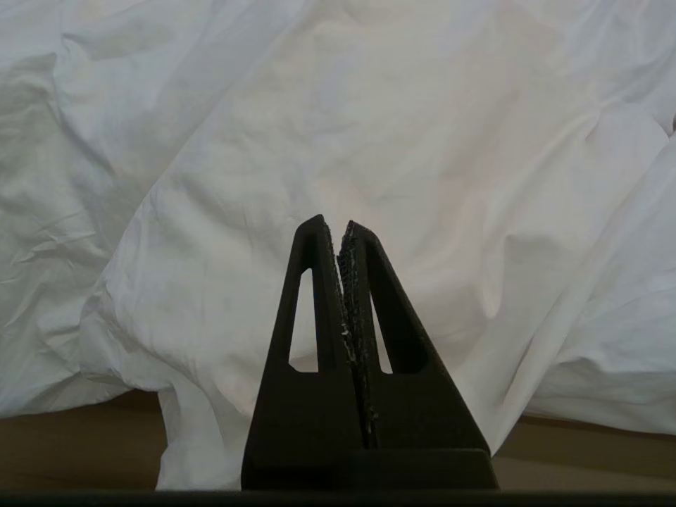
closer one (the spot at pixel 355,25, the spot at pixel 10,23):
the spot at pixel 355,25
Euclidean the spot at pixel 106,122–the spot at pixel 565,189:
324 millimeters
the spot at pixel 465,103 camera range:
280 millimeters
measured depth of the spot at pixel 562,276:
280 millimeters
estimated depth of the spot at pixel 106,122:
329 millimeters
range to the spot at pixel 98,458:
737 millimeters
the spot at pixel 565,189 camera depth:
293 millimeters
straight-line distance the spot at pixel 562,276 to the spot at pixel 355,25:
192 millimeters
